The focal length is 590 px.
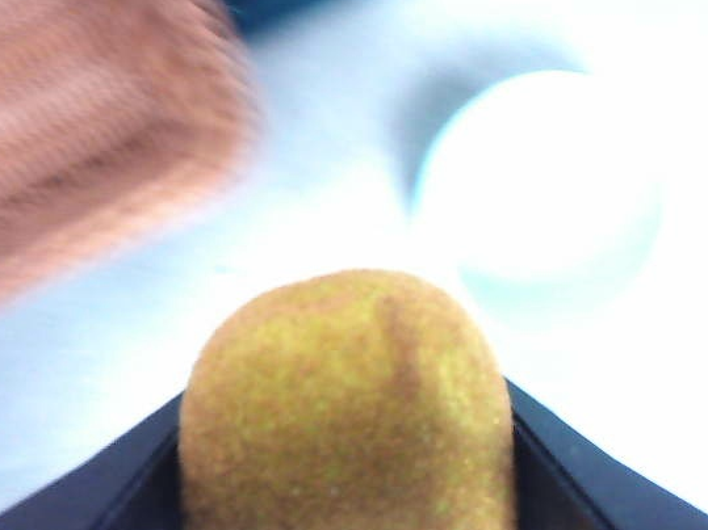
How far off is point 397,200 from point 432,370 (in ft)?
0.759

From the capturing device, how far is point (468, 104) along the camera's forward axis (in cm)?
30.9

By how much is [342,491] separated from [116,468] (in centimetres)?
3.3

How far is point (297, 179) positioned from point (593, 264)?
17.1 centimetres

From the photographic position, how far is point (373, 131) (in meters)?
0.304

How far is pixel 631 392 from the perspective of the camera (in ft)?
1.150

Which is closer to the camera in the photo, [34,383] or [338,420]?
[338,420]

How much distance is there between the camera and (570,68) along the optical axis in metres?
0.315

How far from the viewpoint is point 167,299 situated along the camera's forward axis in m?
0.301

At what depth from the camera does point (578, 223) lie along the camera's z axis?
1.078 ft

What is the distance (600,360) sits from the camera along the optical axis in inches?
13.54

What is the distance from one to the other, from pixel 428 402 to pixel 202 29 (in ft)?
0.618

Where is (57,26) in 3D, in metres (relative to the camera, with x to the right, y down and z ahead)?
(-0.133, -0.107, 0.265)

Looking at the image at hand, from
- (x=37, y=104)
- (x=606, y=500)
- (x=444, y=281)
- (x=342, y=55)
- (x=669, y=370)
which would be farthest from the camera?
(x=669, y=370)

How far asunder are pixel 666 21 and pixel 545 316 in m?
0.172

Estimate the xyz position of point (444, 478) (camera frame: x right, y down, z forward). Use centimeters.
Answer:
(1.2, 2.9, 8.2)

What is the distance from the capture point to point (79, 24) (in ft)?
0.873

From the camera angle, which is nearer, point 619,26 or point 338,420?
point 338,420

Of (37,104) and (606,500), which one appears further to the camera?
(37,104)

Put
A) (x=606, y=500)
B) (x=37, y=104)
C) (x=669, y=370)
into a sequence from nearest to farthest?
(x=606, y=500) → (x=37, y=104) → (x=669, y=370)

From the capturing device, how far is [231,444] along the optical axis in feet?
0.273

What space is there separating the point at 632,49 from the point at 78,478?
334 mm

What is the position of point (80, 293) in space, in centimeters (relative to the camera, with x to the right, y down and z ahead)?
(-13.4, 1.4, 29.3)
